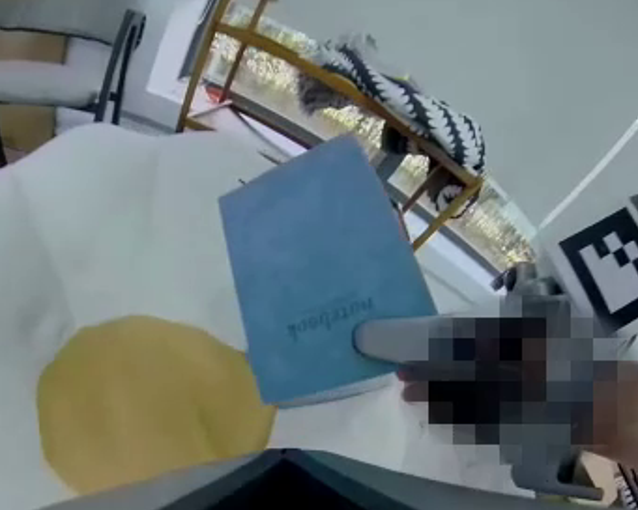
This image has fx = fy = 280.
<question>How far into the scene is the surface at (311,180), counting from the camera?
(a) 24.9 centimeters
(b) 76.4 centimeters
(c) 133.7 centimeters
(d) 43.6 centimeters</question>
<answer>(a)</answer>
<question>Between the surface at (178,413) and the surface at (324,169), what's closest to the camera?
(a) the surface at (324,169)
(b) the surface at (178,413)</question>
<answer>(a)</answer>
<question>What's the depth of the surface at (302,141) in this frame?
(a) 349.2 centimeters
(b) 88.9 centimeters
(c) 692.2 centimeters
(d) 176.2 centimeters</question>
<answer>(b)</answer>
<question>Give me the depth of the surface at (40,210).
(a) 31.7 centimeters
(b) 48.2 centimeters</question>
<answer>(a)</answer>
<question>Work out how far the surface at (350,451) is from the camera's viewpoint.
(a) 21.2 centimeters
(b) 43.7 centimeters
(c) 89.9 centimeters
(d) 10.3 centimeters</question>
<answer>(b)</answer>
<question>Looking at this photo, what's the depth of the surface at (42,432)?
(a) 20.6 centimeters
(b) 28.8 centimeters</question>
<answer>(a)</answer>
